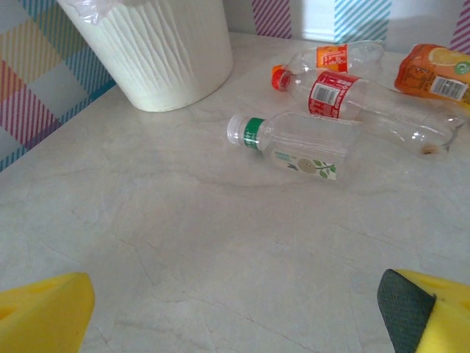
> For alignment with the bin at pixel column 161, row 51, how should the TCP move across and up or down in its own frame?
left by 0.11 m and up by 0.05 m
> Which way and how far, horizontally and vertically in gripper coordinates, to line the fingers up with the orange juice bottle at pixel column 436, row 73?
right by 0.23 m and up by 0.03 m
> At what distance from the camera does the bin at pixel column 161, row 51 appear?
about 0.42 m
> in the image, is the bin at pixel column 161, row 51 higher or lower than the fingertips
higher
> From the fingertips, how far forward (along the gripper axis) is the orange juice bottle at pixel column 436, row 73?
about 0.28 m
